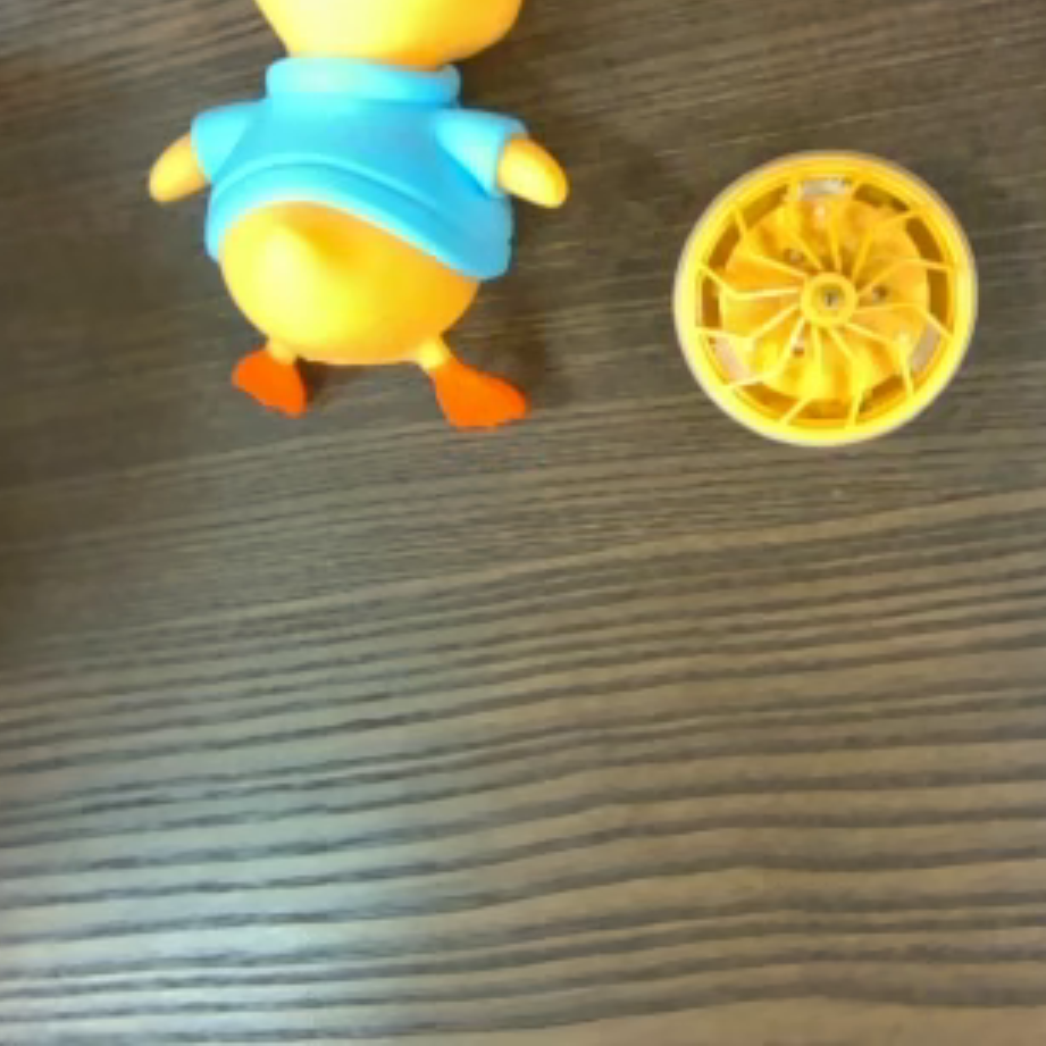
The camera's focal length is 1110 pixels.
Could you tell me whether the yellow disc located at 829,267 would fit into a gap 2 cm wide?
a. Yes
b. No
b. No
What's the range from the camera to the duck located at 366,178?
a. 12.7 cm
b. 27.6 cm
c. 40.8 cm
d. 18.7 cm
d. 18.7 cm
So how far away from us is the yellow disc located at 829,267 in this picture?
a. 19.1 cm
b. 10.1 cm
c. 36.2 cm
a. 19.1 cm
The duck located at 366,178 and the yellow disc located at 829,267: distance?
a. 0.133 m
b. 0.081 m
b. 0.081 m
